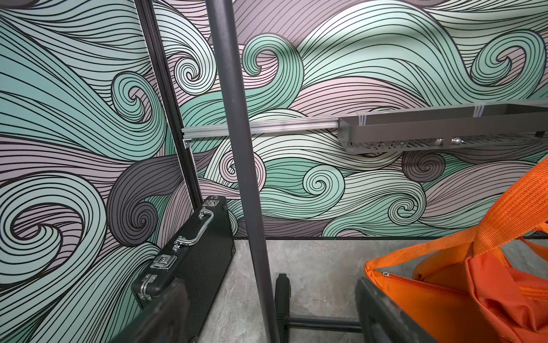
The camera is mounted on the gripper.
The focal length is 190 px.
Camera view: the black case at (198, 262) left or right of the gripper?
left
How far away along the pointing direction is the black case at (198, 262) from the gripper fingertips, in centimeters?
about 23.7 centimetres
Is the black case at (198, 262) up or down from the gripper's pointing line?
down
